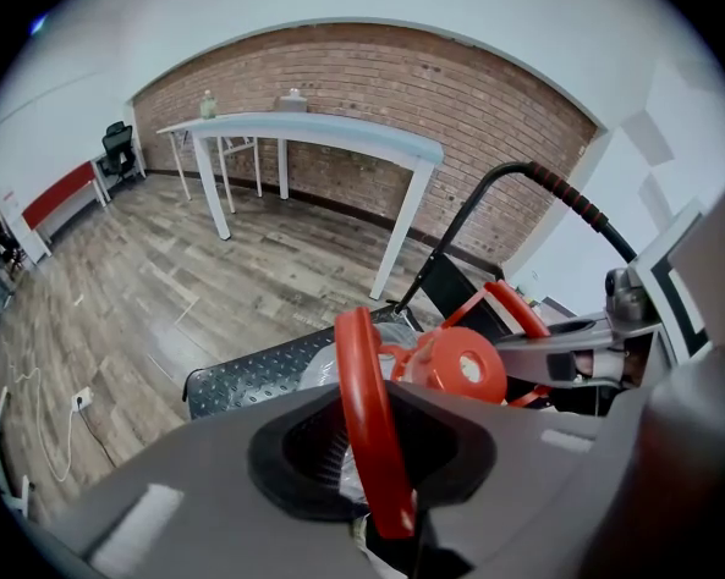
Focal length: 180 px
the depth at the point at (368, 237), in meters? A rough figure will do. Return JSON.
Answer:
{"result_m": 1.3}
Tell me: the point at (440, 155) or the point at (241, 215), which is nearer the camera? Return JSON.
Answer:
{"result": "point at (440, 155)"}
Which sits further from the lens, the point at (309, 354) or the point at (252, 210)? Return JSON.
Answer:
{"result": "point at (252, 210)"}
